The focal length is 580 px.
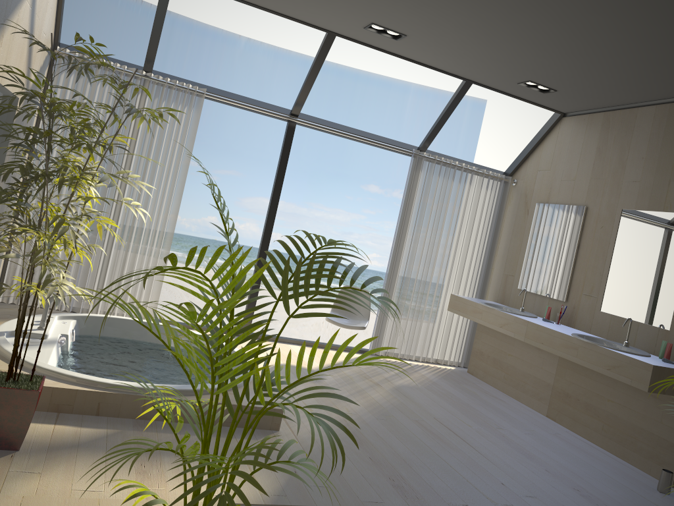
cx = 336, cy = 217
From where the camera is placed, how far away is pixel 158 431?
2.91 metres

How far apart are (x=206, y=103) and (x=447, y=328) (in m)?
11.0

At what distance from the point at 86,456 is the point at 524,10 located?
340 centimetres

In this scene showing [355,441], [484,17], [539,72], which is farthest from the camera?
[539,72]

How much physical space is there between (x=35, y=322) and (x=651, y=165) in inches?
185

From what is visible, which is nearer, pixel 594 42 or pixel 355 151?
pixel 594 42

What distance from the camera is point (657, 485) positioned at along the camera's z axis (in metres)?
3.79

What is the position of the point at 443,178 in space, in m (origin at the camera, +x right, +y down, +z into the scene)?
(1.08, -0.40, 5.90)

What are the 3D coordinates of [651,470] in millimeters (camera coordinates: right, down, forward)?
(2146, 1719, 3978)

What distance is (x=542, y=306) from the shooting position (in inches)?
214

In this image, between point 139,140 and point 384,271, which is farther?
point 384,271

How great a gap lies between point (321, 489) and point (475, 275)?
3820 mm

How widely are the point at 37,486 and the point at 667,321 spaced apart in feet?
13.5

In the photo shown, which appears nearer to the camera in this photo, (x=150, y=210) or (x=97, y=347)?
(x=97, y=347)

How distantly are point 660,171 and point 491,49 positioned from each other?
1.65 m

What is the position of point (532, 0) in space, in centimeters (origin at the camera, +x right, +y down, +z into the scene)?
(116, -129, 346)

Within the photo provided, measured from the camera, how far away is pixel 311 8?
14.5 feet

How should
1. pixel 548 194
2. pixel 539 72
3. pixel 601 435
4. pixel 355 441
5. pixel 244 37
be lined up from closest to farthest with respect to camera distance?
pixel 355 441, pixel 601 435, pixel 539 72, pixel 548 194, pixel 244 37

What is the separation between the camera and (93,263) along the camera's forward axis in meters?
4.84

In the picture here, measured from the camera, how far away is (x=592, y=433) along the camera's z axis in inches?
177

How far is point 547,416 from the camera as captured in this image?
4.93 metres

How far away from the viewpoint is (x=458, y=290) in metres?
6.04

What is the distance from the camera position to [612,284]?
4770 mm
